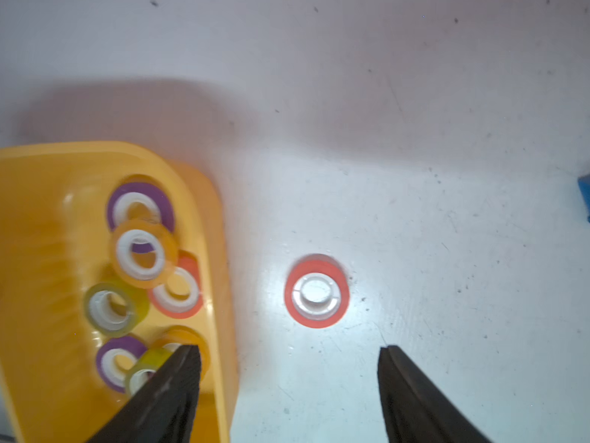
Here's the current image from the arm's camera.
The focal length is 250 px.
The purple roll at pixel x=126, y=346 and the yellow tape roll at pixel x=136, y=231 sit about 11.3cm from each other.
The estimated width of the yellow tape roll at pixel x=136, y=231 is 5.5cm.
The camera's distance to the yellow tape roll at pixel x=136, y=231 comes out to 20.3cm.
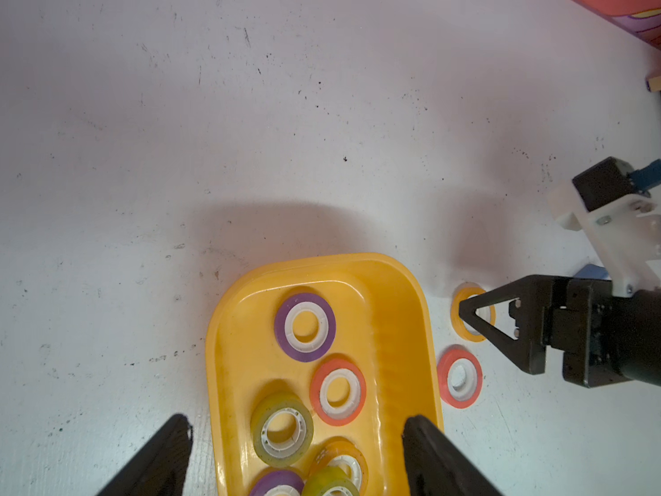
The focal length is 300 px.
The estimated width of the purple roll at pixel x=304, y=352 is 5.5cm.
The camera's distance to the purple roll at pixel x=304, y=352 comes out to 25.5cm.
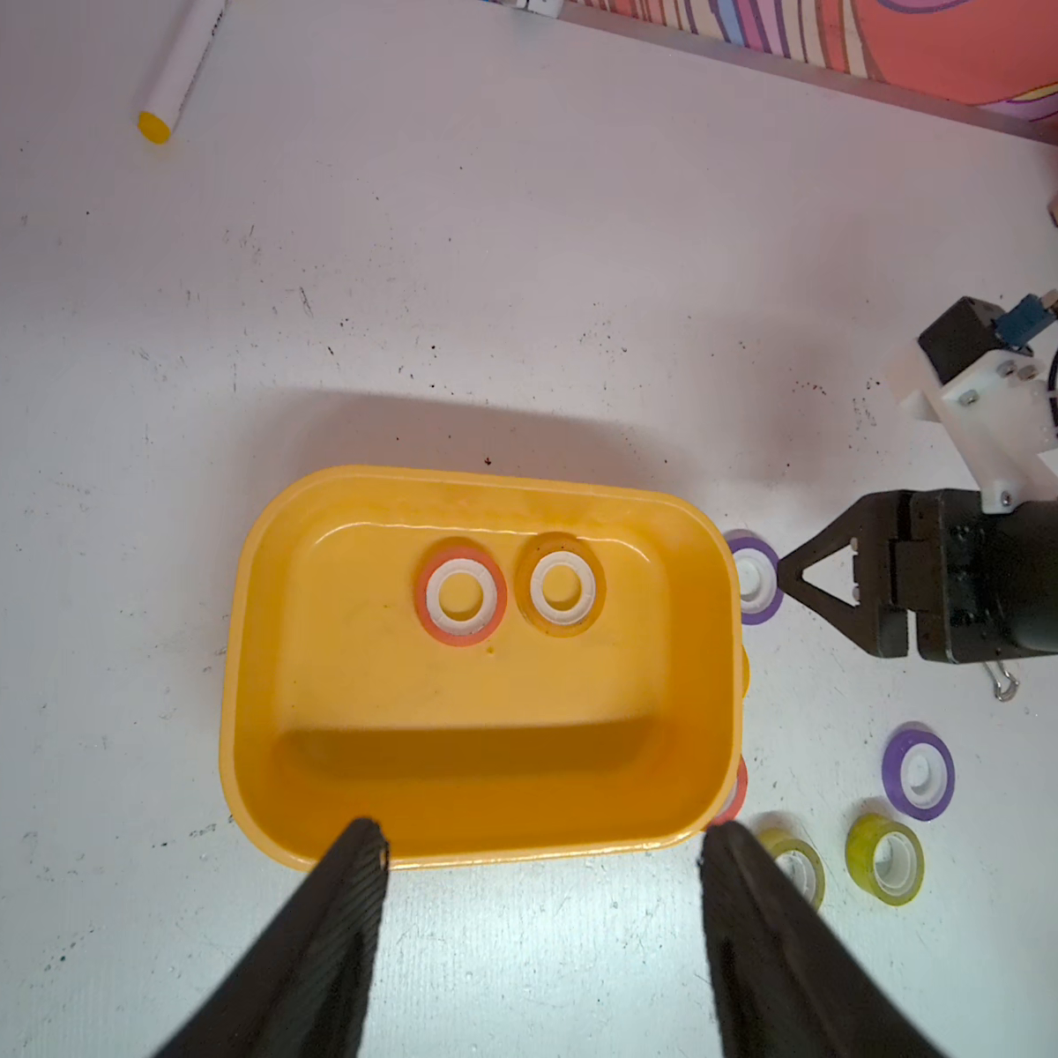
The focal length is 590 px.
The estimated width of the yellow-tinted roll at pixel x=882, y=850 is 5.1cm.
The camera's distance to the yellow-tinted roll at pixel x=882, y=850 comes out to 37.8cm.
